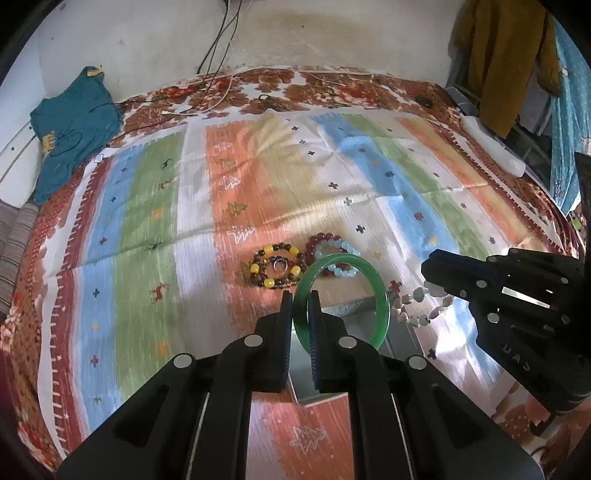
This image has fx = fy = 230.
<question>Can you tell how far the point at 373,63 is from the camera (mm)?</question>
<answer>Depth: 795 mm.</answer>
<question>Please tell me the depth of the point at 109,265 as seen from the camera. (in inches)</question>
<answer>Roughly 10.9 in from the viewpoint.</answer>
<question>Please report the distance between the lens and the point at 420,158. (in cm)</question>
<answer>54.5 cm.</answer>
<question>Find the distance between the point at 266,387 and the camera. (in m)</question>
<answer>Roughly 0.064 m.</answer>
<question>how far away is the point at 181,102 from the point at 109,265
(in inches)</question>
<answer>Around 25.0 in, point to point.</answer>
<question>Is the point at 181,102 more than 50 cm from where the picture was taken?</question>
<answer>Yep.</answer>
